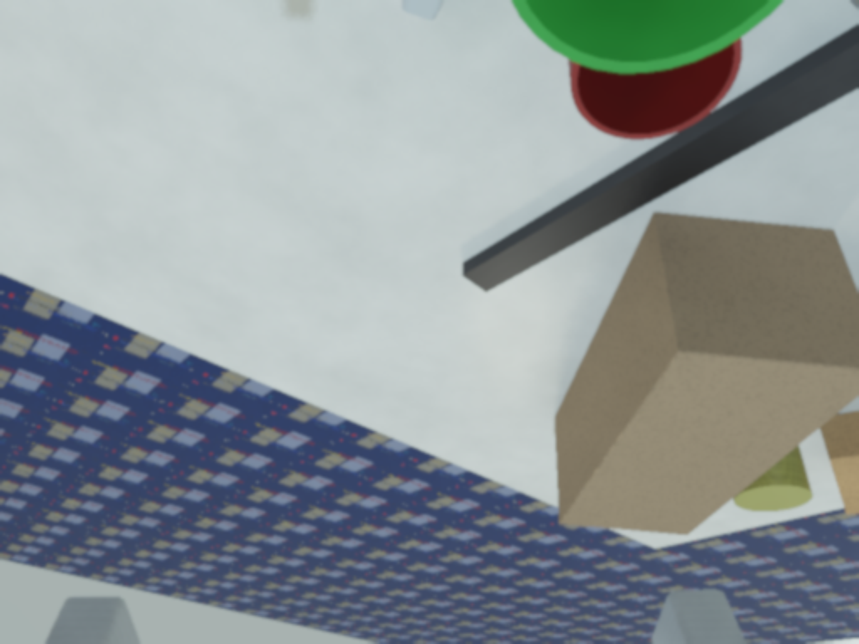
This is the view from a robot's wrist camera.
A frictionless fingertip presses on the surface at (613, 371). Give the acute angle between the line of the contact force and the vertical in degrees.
About 90°
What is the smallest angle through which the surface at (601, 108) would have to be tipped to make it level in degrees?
About 90°
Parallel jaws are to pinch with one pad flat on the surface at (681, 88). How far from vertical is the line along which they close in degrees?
About 89°
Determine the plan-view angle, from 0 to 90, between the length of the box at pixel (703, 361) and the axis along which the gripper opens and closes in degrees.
About 88°
